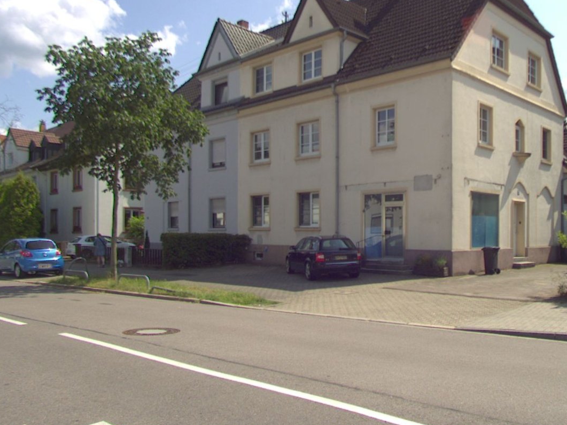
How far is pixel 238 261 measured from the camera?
2606 cm

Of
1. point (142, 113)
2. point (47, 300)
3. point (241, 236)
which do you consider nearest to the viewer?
point (47, 300)

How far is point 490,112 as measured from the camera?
64.5ft

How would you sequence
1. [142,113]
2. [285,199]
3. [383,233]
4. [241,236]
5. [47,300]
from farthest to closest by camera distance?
[241,236]
[285,199]
[383,233]
[142,113]
[47,300]

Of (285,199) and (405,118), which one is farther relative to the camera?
(285,199)

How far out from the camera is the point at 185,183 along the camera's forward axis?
2989 cm

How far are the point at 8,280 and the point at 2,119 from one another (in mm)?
8001

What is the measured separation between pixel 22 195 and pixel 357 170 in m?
26.4

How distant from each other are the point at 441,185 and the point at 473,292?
529cm

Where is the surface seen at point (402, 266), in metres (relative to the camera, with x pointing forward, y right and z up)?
(18.78, 4.30, -1.86)

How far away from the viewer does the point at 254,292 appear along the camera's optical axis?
572 inches

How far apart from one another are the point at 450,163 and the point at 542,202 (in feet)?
26.5

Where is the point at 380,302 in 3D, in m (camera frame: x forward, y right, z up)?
(12.48, 2.31, -2.08)

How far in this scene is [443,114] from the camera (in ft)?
58.6

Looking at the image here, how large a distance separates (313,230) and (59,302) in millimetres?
11255

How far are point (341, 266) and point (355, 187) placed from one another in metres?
4.95

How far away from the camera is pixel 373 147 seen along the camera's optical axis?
20.1m

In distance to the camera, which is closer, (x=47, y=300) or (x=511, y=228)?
(x=47, y=300)

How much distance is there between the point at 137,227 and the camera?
3714 cm

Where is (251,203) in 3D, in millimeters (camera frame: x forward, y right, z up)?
(25697, -1476, 410)

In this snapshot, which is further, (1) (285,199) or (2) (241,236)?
(2) (241,236)

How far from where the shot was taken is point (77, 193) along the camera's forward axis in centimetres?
4108

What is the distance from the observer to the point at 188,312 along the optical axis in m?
11.3
